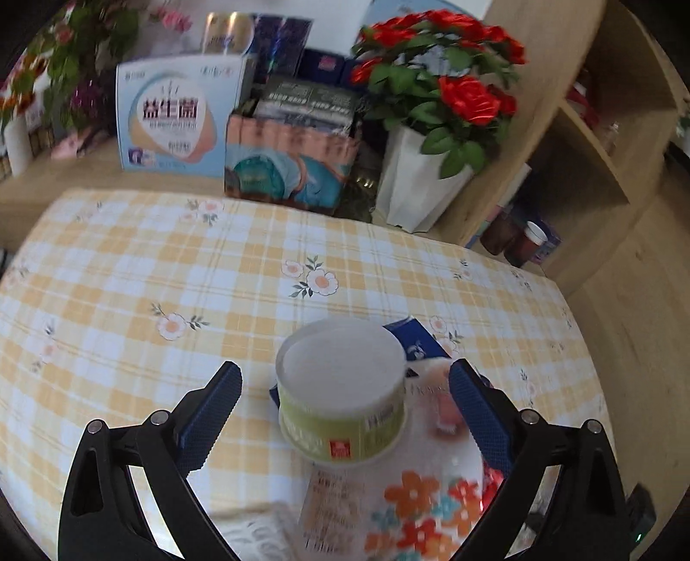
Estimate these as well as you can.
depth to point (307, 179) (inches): 15
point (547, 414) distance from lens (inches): 11
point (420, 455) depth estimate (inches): 5
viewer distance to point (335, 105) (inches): 16
